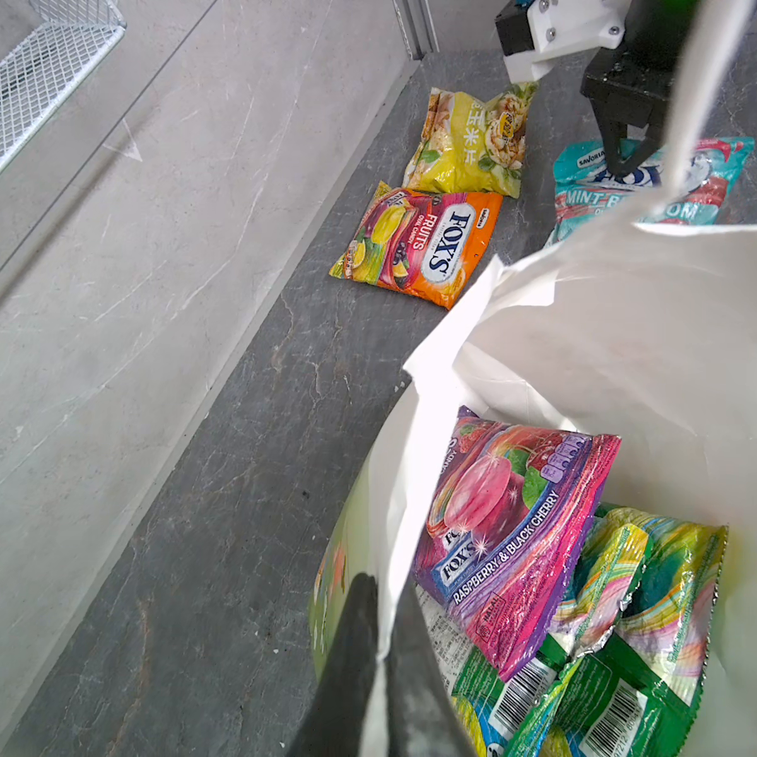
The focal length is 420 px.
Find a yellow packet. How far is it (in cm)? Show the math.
Pixel: (471, 144)
Edges: (422, 129), (525, 144)
Apparent size = sqrt((525 - 422)**2 + (144 - 129)**2) = 104 px
Physical size ~ 11.8 cm
Depth = focal length * physical size / apparent size = 420 * 11.8 / 104 = 47.7 cm
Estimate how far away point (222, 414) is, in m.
0.49
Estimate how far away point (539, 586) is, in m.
0.19
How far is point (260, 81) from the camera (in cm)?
48.3
